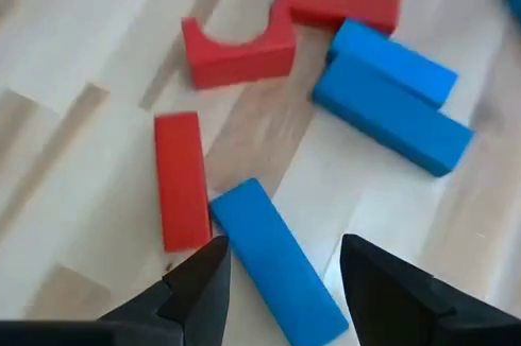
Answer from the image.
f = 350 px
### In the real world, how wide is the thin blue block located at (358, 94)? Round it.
Close to 3 cm.

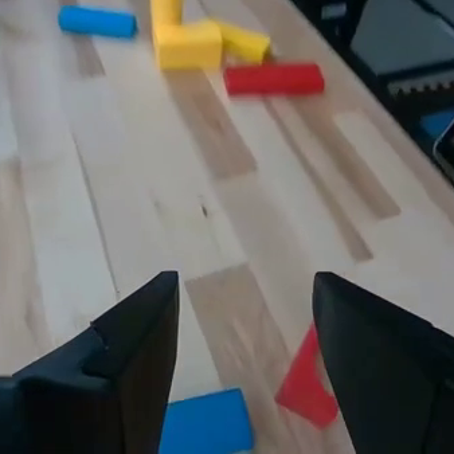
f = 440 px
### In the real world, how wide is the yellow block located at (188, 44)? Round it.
Close to 4 cm.

